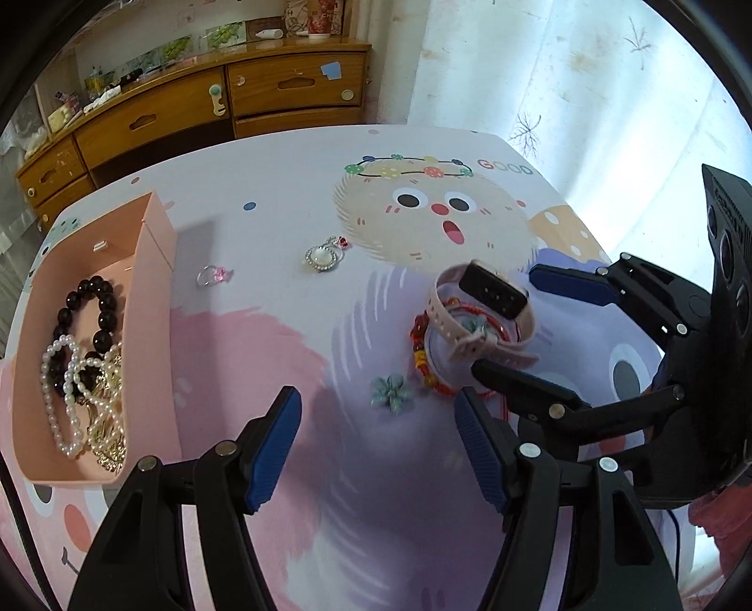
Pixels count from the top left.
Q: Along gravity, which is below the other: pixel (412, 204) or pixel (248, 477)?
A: Pixel (412, 204)
